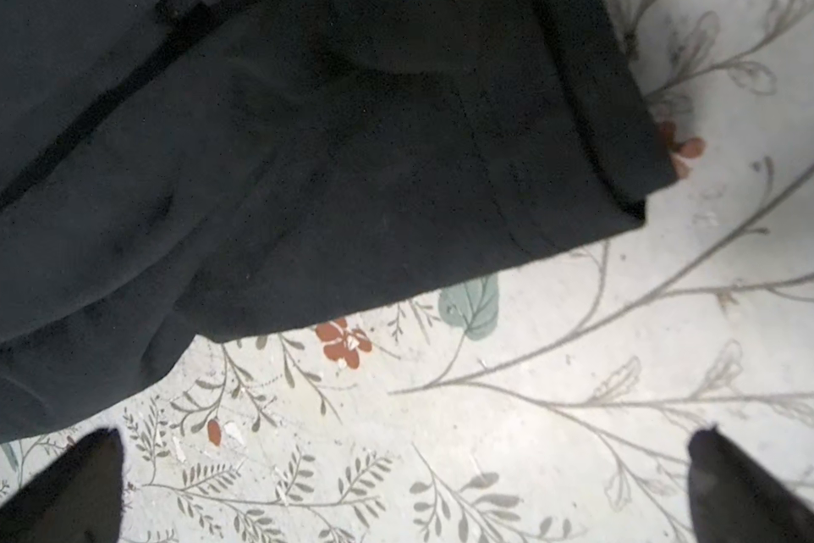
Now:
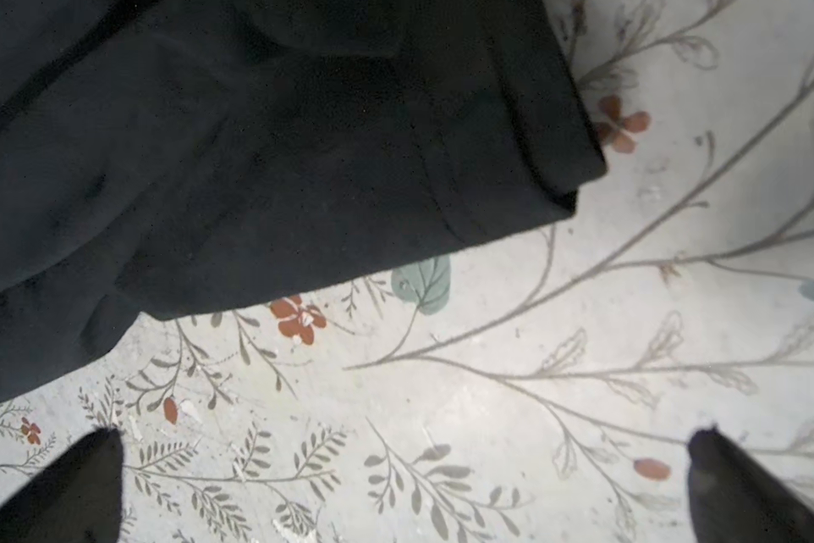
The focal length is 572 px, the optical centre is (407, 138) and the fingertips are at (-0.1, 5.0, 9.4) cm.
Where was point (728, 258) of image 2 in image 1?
[789, 286]
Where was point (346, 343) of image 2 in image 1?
[392, 368]
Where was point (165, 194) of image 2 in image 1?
[226, 215]
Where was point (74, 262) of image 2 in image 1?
[135, 286]
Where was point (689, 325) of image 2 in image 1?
[748, 355]
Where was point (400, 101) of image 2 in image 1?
[463, 115]
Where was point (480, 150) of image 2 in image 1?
[547, 160]
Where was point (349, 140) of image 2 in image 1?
[409, 155]
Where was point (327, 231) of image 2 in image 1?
[388, 248]
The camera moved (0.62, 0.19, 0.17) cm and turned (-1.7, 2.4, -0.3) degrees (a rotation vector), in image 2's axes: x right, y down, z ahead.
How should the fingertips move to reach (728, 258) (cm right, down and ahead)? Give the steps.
Match in image 1: (789, 286)
Lens distortion: small, but non-square pixels can throw off triangulation
Depth ~ 11.9 cm
Right of the camera = (x - centre x) * depth / focal length = (728 - 407) * 11.9 / 572 = 6.7 cm
Down from the camera = (y - centre y) * depth / focal length = (258 - 138) * 11.9 / 572 = 2.5 cm
Offset = (right, down, depth) - fingertips = (6.7, 2.5, 11.9) - (-0.1, 5.0, 9.4) = (6.8, -2.5, 2.5) cm
Between the fingers? no
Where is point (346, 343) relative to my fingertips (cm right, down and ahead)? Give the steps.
Match in image 1: (392, 368)
Lens distortion: small
Without the rotation = (392, 368) rotated by (1.7, -2.4, 0.3) degrees = (367, 349)
Parallax in x = 367 - 346 = 21 px
Pixels from centre = 367 - 407 = -40 px
Depth = (focal length * move right - pixels from centre * move ahead) / parallax = (572 * 0.62 - (-40) * 0.17) / 21 = (354.64 - (-6.8)) / 21 = 361.44 / 21 = 17.2 cm
Right of the camera ~ -1.8 cm
Down from the camera ~ 5.8 cm
Offset = (right, down, depth) - fingertips = (-1.8, 5.8, 17.2) - (-0.1, 5.0, 9.4) = (-1.7, 0.8, 7.8) cm
Between the fingers? no
